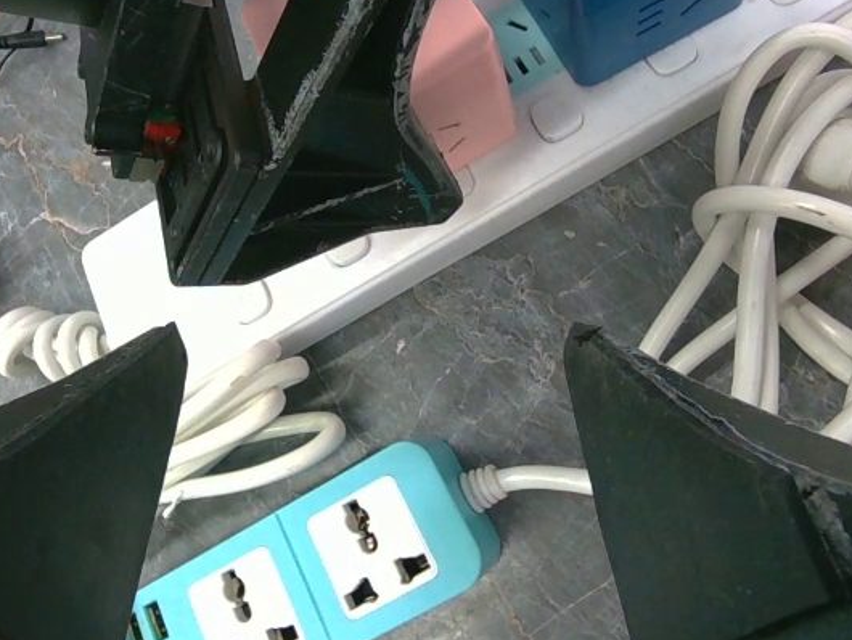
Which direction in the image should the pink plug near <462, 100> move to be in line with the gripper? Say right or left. Left
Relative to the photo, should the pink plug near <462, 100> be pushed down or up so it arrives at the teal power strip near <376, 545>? Down
